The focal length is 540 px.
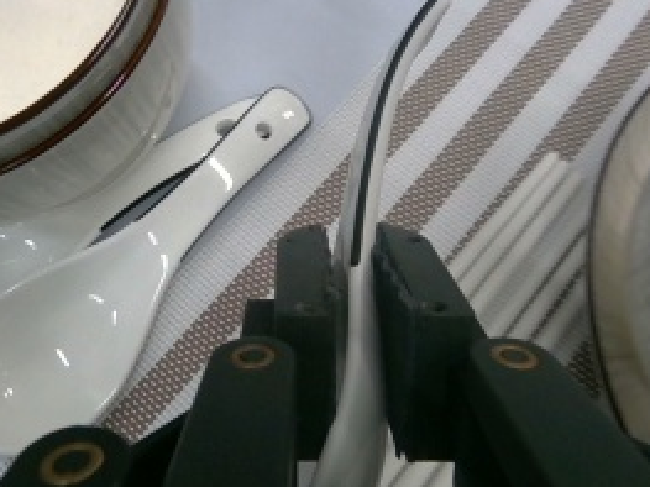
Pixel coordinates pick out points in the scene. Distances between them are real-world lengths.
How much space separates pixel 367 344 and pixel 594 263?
73mm

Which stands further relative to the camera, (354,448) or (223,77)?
(223,77)

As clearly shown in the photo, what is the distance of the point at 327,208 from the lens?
0.172 meters

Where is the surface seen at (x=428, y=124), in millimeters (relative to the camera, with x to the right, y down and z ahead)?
(34, -39, 180)

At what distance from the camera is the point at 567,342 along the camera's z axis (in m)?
0.157

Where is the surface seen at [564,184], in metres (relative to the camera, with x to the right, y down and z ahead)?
(0.074, -0.019, 0.170)

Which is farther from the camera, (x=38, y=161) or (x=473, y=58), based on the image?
(x=473, y=58)

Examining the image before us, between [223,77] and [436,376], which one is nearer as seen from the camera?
[436,376]

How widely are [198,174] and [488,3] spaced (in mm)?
121

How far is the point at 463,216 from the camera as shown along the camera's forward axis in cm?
17.0

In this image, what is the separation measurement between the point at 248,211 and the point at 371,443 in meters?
0.104

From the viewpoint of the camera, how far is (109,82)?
113 mm

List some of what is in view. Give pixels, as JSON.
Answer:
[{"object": "white ceramic spoon", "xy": [384, 102]}]

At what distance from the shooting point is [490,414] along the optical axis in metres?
0.063

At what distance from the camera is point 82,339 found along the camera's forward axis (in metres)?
0.151

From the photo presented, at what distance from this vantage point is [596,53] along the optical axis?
18.6cm

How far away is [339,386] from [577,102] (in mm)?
144

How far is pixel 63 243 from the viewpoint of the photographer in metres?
0.160
